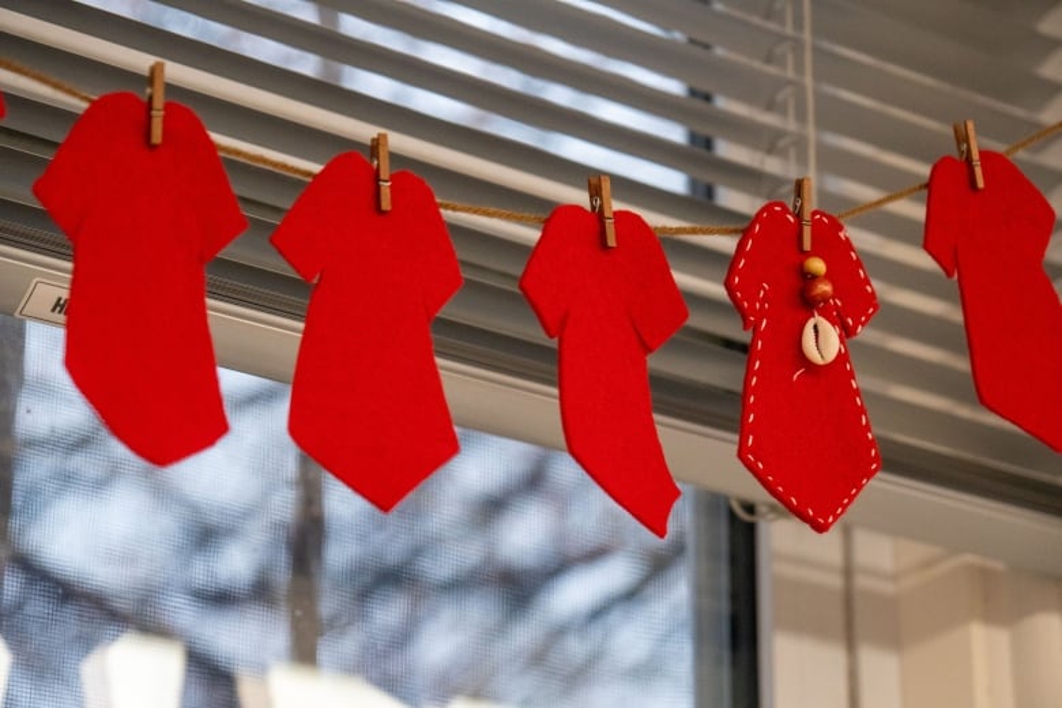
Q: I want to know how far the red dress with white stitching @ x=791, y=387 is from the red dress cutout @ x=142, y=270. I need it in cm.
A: 27.7
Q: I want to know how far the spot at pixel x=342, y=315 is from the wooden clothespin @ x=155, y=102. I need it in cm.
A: 11.2
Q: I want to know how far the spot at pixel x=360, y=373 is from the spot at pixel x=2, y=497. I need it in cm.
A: 28.9
